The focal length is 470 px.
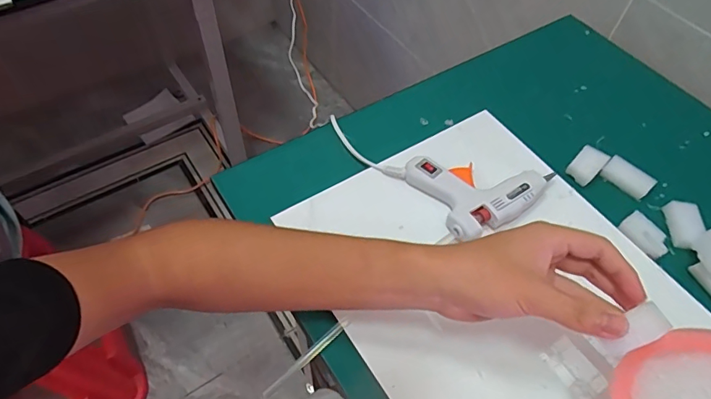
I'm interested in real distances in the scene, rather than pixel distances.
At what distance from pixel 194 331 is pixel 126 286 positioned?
93.0 centimetres

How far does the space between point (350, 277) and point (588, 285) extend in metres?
0.173

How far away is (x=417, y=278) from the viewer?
1.033ft

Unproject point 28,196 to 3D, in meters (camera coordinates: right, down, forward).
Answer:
(-1.003, -0.009, 1.437)

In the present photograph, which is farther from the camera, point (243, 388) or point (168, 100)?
point (168, 100)

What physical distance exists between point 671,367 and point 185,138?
1521 mm

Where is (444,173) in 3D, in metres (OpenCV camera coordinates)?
(0.095, -0.028, 0.496)

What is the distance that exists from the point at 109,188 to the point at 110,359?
0.662 metres

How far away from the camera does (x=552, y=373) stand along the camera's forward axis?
0.403 metres

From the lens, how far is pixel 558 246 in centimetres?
31.8

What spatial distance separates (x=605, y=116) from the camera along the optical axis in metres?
0.606

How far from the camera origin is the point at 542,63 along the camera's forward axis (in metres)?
0.644

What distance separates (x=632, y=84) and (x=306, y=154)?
0.455 m

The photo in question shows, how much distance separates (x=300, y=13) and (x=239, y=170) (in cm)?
106.1

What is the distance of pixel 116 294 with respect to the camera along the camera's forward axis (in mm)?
337

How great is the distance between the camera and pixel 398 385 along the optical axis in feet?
1.295

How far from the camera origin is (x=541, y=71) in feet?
2.087

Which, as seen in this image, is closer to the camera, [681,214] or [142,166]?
[681,214]

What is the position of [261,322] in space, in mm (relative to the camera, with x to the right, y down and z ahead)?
(-241, 314, 1201)

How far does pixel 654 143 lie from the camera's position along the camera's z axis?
0.589 meters

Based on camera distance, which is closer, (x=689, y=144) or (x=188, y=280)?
(x=188, y=280)

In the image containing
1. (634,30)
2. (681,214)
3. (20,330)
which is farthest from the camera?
(634,30)

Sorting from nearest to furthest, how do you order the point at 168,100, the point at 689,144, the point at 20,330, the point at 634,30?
the point at 20,330, the point at 689,144, the point at 634,30, the point at 168,100
